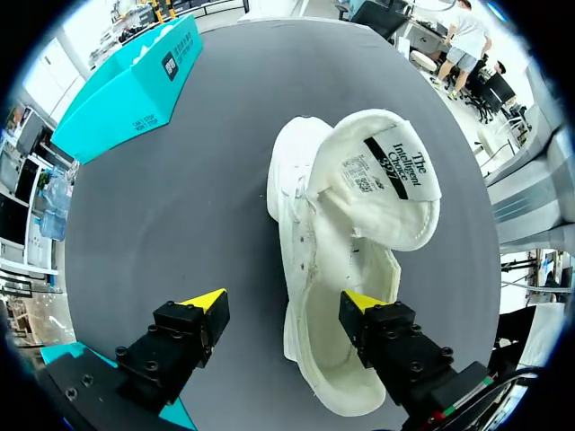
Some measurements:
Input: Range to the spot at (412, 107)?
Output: Approx. 277 mm.
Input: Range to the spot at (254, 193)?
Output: Approx. 224 mm.
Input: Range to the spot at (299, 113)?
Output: Approx. 256 mm.
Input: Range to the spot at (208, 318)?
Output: Approx. 75 mm.
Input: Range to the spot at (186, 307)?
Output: Approx. 71 mm.
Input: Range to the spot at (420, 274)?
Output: Approx. 200 mm.
